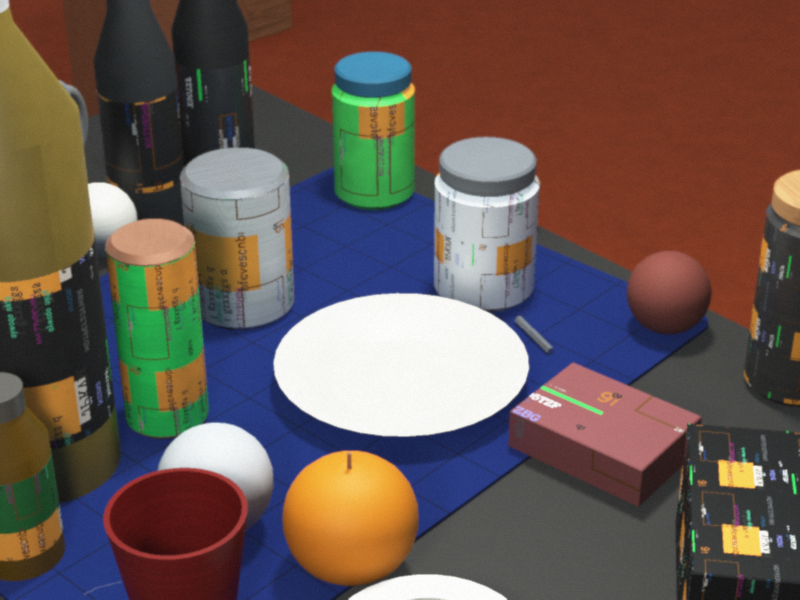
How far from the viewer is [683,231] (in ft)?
10.027

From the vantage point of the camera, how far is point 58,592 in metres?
0.843

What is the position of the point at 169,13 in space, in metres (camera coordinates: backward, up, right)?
(-2.988, 0.562, -0.452)

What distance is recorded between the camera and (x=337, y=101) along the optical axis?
1183 millimetres

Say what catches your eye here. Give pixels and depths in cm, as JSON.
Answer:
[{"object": "can", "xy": [158, 327], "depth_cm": 91.4}, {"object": "plate", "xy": [401, 364], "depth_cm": 102.7}]

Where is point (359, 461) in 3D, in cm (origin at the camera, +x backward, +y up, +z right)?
(-83.1, -8.8, -2.2)

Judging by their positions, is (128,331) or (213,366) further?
(213,366)

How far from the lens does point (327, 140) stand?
4.392 ft

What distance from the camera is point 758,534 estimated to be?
0.774 m

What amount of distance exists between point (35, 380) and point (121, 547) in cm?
14.4

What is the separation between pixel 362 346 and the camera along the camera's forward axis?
1.045 metres

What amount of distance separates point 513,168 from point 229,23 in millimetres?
275

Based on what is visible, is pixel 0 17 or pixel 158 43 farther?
pixel 158 43

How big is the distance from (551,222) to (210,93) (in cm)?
195.1

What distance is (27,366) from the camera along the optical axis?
2.805ft

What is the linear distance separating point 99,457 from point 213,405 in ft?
0.336

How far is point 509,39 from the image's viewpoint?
12.881ft

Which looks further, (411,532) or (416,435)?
(416,435)
